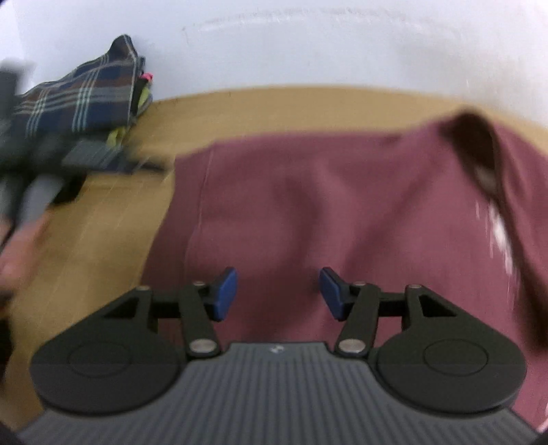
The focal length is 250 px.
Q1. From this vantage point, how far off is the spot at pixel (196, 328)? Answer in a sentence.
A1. The distance from the camera to the spot at pixel (196, 328) is 70 millimeters.

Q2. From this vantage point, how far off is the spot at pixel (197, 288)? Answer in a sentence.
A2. The distance from the camera to the spot at pixel (197, 288) is 102 millimeters.

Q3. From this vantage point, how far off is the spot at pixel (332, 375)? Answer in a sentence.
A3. The distance from the camera to the spot at pixel (332, 375) is 51 millimeters.

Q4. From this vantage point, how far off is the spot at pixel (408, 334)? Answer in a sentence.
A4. The distance from the camera to the spot at pixel (408, 334) is 62 millimeters.

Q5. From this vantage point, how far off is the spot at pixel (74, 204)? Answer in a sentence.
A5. The distance from the camera to the spot at pixel (74, 204) is 313 millimeters.

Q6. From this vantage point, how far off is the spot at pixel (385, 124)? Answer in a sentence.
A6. The distance from the camera to the spot at pixel (385, 124) is 375 millimeters.

